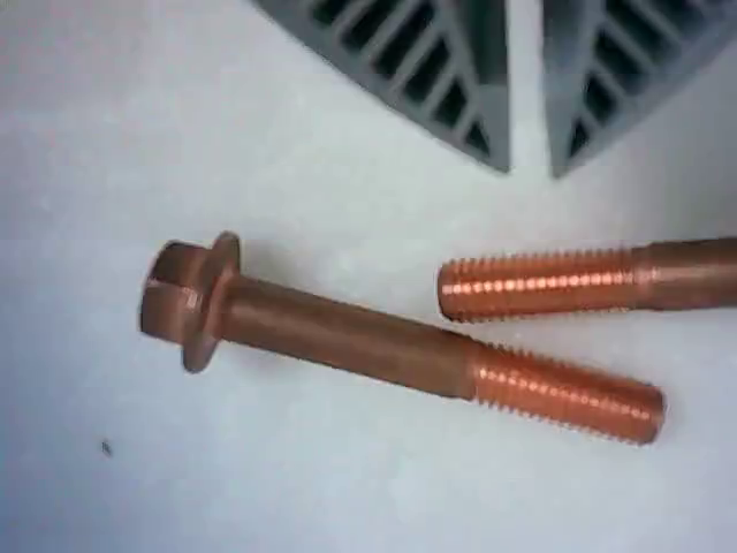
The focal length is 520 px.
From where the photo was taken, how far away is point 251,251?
16.8cm

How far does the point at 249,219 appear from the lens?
0.170 m

